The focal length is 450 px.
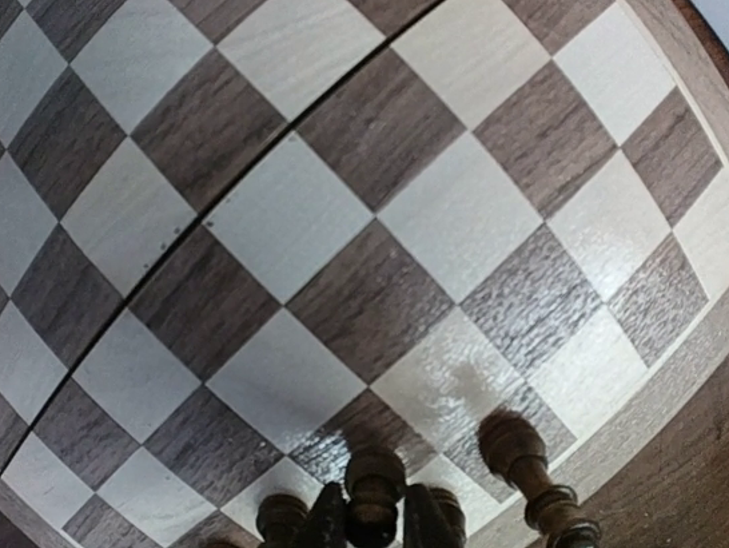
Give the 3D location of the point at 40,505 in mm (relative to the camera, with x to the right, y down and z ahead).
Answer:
(-115, 82, 117)

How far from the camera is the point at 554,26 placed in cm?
9.7

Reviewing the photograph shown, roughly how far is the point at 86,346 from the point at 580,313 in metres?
0.135

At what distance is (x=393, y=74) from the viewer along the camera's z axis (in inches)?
3.88

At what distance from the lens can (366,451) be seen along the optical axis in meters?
0.111

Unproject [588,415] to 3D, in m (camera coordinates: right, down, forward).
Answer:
(0.066, 0.042, 0.118)

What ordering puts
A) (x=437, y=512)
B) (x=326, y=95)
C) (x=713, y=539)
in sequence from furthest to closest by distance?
1. (x=713, y=539)
2. (x=326, y=95)
3. (x=437, y=512)

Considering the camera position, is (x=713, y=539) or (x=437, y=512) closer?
(x=437, y=512)

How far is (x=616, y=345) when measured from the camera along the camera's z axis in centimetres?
11.4

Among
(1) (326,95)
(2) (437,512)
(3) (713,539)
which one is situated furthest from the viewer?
(3) (713,539)

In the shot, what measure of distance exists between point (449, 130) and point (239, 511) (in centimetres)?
12.0

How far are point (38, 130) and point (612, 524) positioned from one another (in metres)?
0.256

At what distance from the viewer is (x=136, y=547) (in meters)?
0.120

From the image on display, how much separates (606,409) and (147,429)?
13.4cm

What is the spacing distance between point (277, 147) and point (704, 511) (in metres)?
0.251

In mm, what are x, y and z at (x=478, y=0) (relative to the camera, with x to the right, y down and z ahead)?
(28, -68, 96)

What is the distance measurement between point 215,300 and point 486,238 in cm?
6.8

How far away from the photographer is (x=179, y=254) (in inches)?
4.09

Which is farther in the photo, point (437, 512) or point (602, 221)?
point (602, 221)

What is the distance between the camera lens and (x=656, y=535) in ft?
0.528

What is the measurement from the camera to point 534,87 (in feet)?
0.329

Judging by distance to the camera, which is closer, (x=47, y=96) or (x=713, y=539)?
(x=47, y=96)

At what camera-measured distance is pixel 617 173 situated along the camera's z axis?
10.5 centimetres
